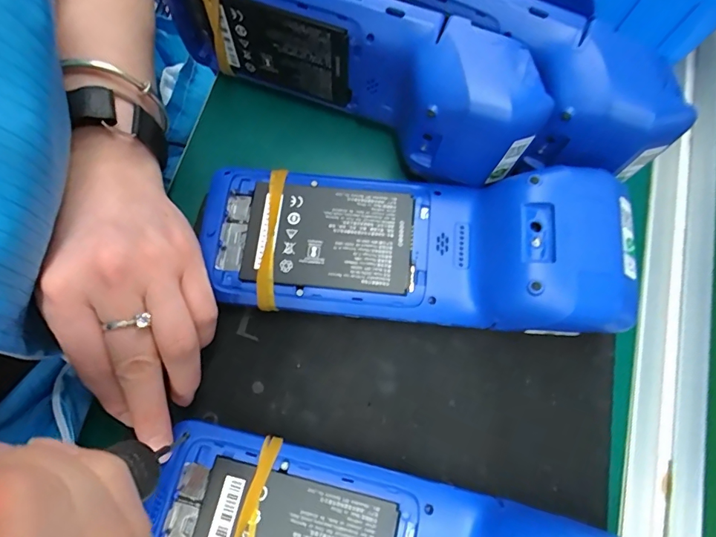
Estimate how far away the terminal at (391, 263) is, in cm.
22.6
